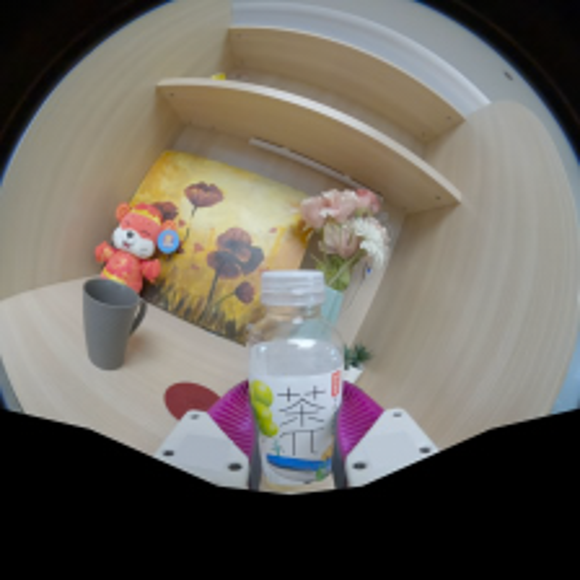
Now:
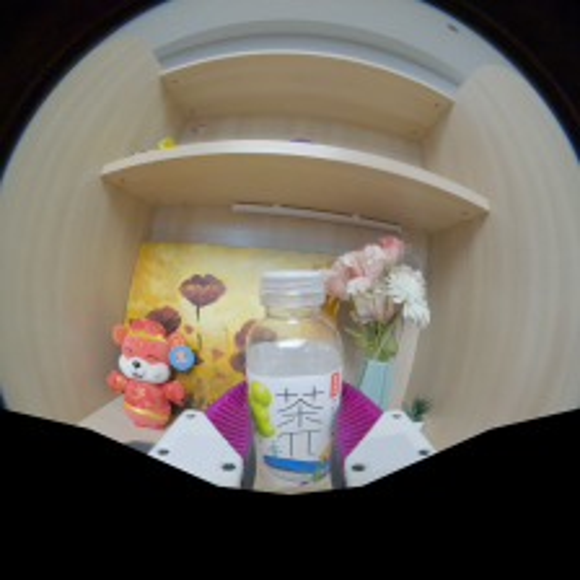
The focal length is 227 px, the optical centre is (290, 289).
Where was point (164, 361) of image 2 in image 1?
[153, 239]
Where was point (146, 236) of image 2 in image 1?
[169, 146]
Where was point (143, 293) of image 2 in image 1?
[152, 188]
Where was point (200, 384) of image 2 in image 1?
[175, 271]
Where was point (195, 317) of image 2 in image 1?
[190, 214]
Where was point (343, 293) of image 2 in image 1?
[316, 221]
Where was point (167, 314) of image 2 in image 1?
[167, 207]
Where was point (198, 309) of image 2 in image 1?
[194, 209]
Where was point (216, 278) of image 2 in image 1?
[218, 188]
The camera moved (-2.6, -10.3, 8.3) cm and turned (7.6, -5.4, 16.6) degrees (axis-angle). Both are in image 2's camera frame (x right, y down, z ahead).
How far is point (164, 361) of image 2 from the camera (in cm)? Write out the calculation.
Match in image 1: (153, 239)
Lens distortion: too large to triangulate
Estimated depth ~ 36.5 cm
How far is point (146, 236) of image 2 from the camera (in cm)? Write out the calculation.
Match in image 1: (169, 146)
Lens distortion: too large to triangulate
Estimated depth ~ 50.5 cm
